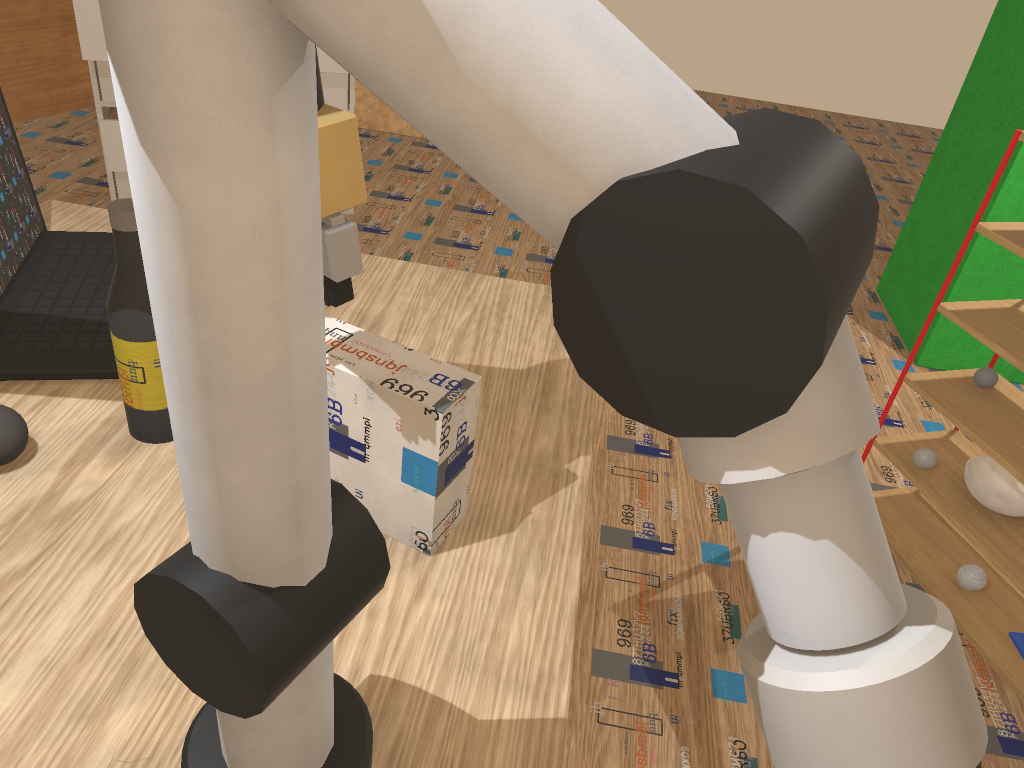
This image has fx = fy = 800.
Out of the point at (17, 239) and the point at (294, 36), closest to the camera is the point at (294, 36).
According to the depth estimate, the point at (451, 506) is 69.9 cm from the camera.
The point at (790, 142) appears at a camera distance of 26.3 cm.
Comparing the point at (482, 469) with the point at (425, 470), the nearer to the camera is the point at (425, 470).
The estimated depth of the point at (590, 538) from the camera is 159.2 cm.
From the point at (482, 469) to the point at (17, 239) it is 65.6 cm.
